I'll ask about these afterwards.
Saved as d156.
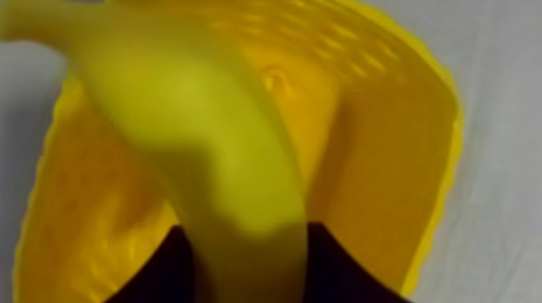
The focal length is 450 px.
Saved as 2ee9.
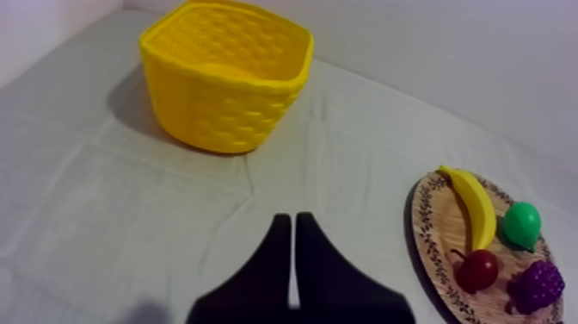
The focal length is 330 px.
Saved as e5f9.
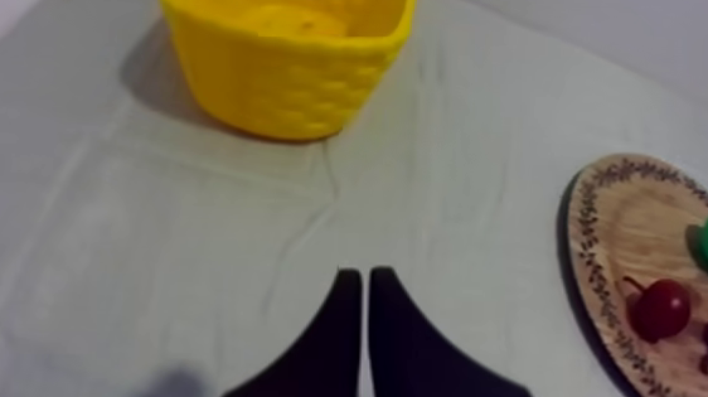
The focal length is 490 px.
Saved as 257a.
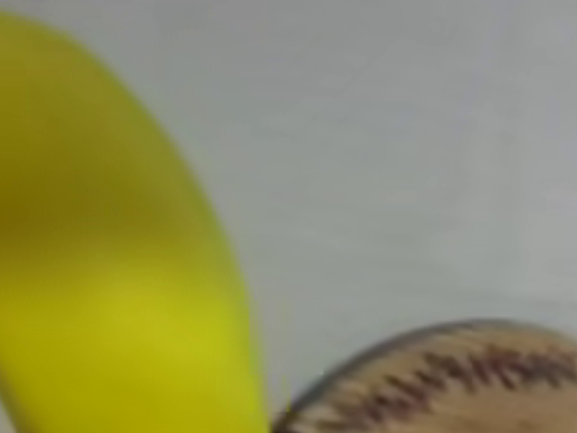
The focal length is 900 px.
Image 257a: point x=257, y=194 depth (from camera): 46.4 cm
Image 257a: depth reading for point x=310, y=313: 46.0 cm
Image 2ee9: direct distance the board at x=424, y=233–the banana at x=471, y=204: 12.4 cm
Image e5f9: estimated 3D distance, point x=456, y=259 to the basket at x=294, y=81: 18.2 cm
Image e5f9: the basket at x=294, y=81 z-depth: 34.2 cm
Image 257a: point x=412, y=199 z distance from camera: 49.2 cm
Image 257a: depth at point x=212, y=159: 46.1 cm
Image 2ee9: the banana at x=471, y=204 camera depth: 44.8 cm
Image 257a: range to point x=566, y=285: 51.3 cm
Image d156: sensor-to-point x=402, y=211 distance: 21.9 cm
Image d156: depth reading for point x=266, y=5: 22.2 cm
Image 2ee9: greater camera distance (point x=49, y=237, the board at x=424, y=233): The board at x=424, y=233
